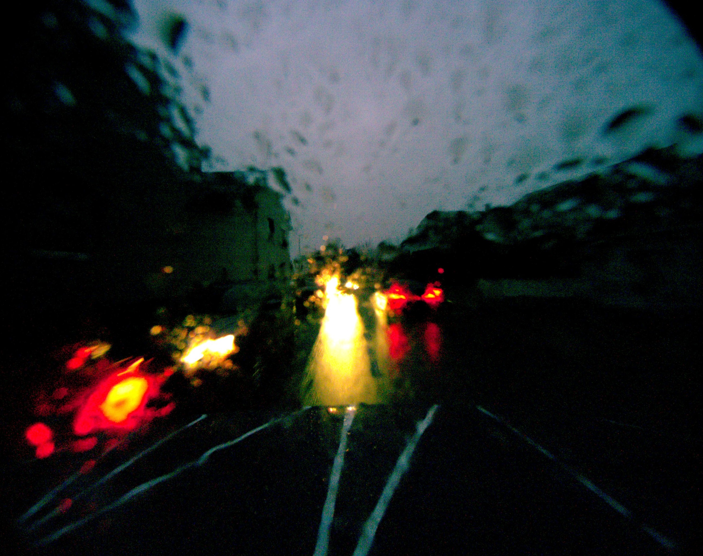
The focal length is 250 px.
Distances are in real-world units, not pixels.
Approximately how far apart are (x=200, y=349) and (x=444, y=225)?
109ft

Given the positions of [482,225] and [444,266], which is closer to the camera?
[444,266]

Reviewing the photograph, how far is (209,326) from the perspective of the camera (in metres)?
3.48

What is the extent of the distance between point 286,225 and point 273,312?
17122mm

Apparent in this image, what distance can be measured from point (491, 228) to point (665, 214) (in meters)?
12.6

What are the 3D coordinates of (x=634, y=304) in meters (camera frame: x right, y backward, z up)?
(9.69, -8.41, -0.89)

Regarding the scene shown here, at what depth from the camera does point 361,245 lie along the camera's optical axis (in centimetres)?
4852

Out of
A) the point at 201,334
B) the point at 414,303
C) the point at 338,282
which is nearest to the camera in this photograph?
the point at 201,334

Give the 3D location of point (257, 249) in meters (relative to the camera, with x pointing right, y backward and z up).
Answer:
(-4.92, -13.02, 1.50)

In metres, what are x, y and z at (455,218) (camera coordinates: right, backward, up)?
(14.27, -33.83, 8.06)

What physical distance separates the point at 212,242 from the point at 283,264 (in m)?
5.83

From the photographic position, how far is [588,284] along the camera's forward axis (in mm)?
9627

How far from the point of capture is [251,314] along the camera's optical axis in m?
4.54

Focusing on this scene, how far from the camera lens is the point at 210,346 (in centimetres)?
283

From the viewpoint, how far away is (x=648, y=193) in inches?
548

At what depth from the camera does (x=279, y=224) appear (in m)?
17.7

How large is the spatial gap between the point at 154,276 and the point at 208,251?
21.0 feet

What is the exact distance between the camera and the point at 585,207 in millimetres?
16058

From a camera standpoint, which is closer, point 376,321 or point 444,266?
point 376,321

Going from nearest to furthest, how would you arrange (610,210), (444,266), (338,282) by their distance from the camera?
1. (444,266)
2. (610,210)
3. (338,282)

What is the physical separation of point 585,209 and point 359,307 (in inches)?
633

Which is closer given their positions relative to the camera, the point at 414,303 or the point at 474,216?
the point at 414,303

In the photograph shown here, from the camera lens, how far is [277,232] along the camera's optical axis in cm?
1677
